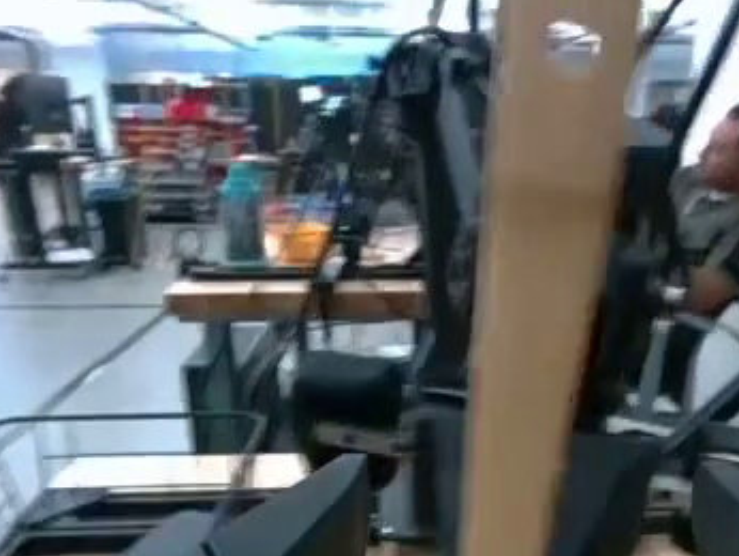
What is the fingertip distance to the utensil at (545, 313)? around 5.2 cm
